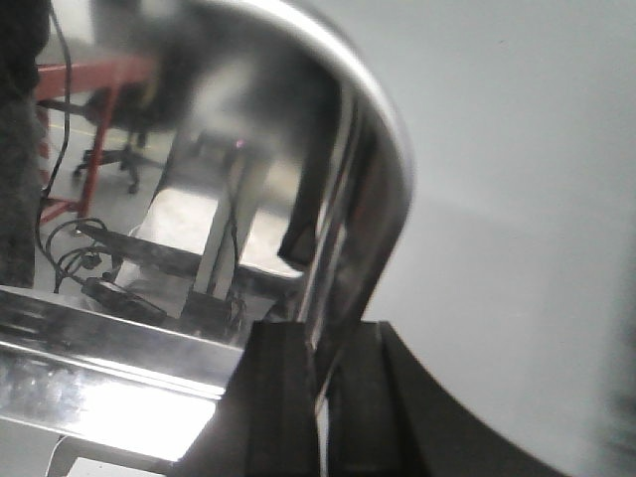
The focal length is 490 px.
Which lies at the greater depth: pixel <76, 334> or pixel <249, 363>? pixel <76, 334>
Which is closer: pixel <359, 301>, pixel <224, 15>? pixel <359, 301>
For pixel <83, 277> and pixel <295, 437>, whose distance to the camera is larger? pixel <83, 277>
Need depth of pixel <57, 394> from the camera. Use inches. around 9 inches
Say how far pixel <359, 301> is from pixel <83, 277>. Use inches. around 6 inches
